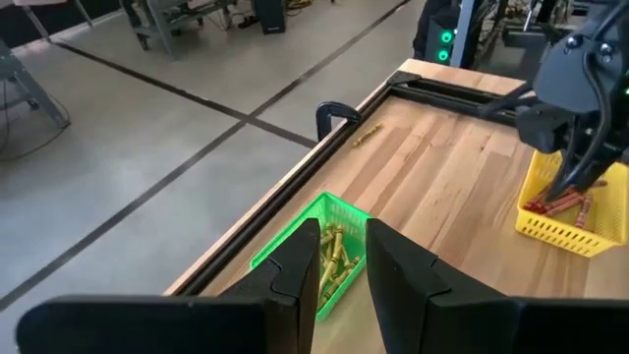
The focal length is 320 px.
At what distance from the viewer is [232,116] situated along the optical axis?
7.730 feet

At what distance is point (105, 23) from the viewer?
4.337m

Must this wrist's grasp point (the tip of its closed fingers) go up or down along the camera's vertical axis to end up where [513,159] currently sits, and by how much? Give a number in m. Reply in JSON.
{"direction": "up", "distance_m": 0.053}

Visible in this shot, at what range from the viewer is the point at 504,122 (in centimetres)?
61.5

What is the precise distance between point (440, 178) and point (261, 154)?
1.566 meters

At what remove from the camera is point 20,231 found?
1.740m

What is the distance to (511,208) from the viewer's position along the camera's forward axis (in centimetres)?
47.9

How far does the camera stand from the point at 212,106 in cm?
247.9

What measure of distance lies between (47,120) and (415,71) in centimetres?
305.9

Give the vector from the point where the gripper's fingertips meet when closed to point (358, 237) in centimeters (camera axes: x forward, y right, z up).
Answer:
(34.7, 5.0, -6.4)

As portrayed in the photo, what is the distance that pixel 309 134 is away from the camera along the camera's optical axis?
2.099m

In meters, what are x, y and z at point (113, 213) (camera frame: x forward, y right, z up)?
(1.761, -1.133, -0.192)

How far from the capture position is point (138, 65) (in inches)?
126.07

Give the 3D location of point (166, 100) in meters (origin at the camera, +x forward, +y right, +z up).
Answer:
(2.630, -1.246, 0.654)

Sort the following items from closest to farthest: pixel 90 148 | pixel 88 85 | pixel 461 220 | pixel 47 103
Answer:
1. pixel 461 220
2. pixel 90 148
3. pixel 47 103
4. pixel 88 85

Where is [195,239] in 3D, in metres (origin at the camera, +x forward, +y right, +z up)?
(1.570, -0.601, -0.296)

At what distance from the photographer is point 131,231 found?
1656 millimetres

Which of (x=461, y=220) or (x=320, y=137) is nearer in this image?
(x=461, y=220)

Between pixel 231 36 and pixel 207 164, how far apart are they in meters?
2.132

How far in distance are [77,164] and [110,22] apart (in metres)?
3.278

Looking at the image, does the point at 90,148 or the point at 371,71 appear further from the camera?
the point at 371,71

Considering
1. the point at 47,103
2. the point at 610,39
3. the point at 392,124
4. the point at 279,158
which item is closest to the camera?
the point at 610,39

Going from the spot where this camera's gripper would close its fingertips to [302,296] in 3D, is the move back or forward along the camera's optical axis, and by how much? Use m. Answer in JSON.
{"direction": "back", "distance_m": 0.051}

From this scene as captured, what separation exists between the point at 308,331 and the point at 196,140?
229.4 cm

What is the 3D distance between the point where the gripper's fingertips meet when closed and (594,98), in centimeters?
28.6

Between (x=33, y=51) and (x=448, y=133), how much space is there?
511.7cm

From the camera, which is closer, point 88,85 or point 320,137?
point 320,137
